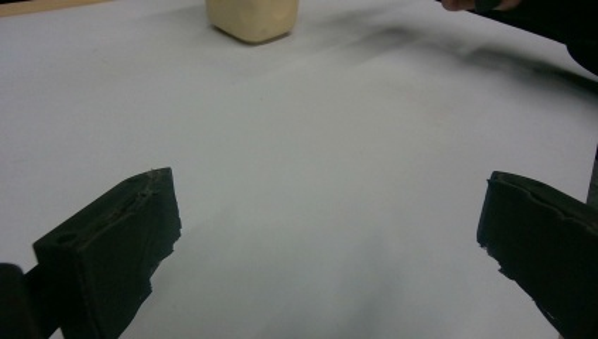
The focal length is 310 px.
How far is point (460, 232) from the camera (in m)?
0.187
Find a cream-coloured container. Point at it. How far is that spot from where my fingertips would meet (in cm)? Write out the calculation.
Where the fingertips would meet: pixel (325, 190), depth ≈ 11.4 cm
Cream-coloured container: pixel (255, 20), depth ≈ 30.7 cm
Ahead = object depth - fingertip depth = 30.7 - 11.4 = 19.3 cm
Right of the fingertips ≈ -5.3 cm
Down from the fingertips ≈ -15.8 cm
Total distance = √(ahead² + right² + down²) = √(19.3² + (-5.3)² + (-15.8)²) = 25.5 cm
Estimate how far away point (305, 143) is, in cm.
22.7
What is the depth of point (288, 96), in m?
0.268
